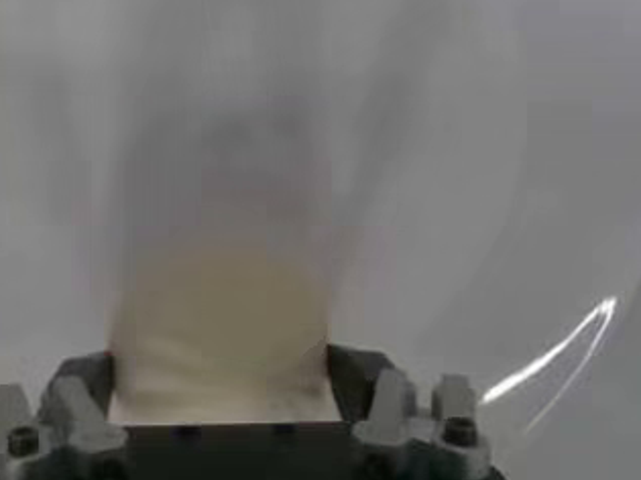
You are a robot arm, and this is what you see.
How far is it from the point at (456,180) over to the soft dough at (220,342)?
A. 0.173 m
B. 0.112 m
B

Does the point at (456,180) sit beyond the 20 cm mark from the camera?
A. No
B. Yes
B

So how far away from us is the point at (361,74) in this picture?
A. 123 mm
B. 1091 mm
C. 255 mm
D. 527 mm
C

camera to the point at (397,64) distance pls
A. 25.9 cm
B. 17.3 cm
A

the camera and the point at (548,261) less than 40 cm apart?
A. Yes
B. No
A

